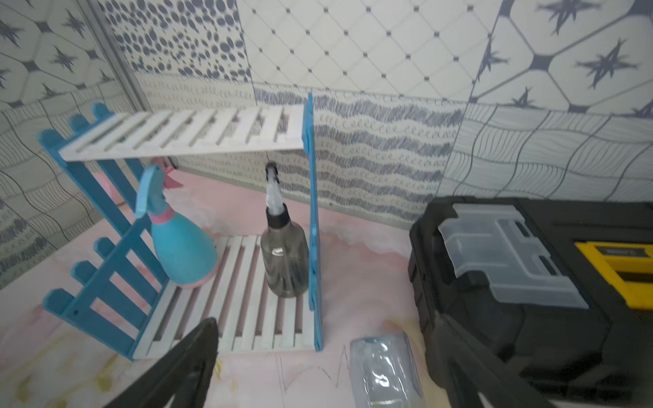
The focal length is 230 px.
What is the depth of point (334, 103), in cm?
44.8
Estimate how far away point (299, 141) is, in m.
0.258
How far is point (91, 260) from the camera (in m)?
0.490
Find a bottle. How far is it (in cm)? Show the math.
Location: (284, 247)
Endpoints: (263, 233), (299, 226)
Apparent size = sqrt((299 - 263)^2 + (233 - 226)^2) = 37 px
Actual size: about 5.4 cm
Depth = focal length * actual size / apparent size = 230 * 5.4 / 37 = 33.6 cm
